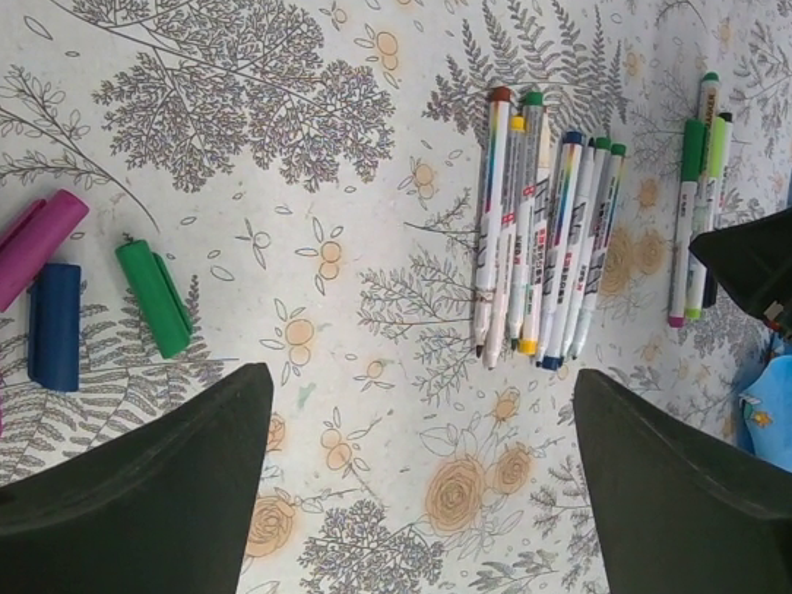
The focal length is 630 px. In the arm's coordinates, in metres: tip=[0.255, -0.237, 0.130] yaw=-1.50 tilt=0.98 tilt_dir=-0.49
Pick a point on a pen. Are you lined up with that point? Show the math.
Pen: pixel (499, 97)
Where the gripper would land if lowered straight down: (231, 324)
Gap right in the picture ≈ 0.135 m
Gap up in the picture ≈ 0.104 m
Picture right, in the arm's axes = (cos(yaw), sin(yaw)) = (cos(-1.50), sin(-1.50)) = (0.071, -0.997)
Picture up, in the arm's axes = (-sin(yaw), cos(yaw)) = (0.997, 0.071)
Move = gap right * picture right + gap up * picture up = 0.135 * (0.071, -0.997) + 0.104 * (0.997, 0.071) = (0.113, -0.127) m
Target = tip + move = (0.255, -0.237) + (0.113, -0.127) = (0.368, -0.364) m
Distance to move = sqrt(0.113^2 + (-0.127)^2) = 0.170 m
Lined up (within 0.02 m)? 0.170 >= 0.02, so no
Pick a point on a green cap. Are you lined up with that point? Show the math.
Green cap: pixel (160, 300)
Where the gripper would land if lowered straight down: (231, 324)
Gap right in the picture ≈ -0.028 m
Gap up in the picture ≈ 0.011 m
Picture right, in the arm's axes = (cos(yaw), sin(yaw)) = (cos(-1.50), sin(-1.50)) = (0.071, -0.997)
Picture up, in the arm's axes = (-sin(yaw), cos(yaw)) = (0.997, 0.071)
Move = gap right * picture right + gap up * picture up = -0.028 * (0.071, -0.997) + 0.011 * (0.997, 0.071) = (0.009, 0.029) m
Target = tip + move = (0.255, -0.237) + (0.009, 0.029) = (0.264, -0.208) m
Distance to move = sqrt(0.009^2 + 0.029^2) = 0.030 m
Lined up (within 0.02 m)? 0.030 >= 0.02, so no
